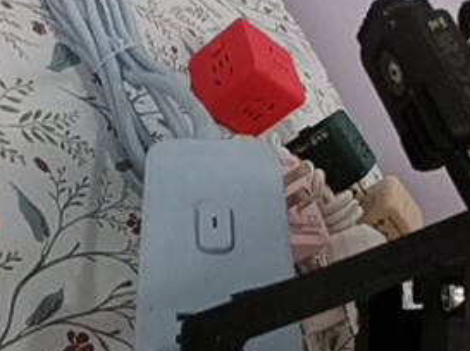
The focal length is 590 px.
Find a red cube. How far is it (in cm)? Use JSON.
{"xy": [245, 78], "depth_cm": 39.5}
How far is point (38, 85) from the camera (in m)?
0.303
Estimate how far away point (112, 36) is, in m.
0.372
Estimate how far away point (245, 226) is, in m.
0.170
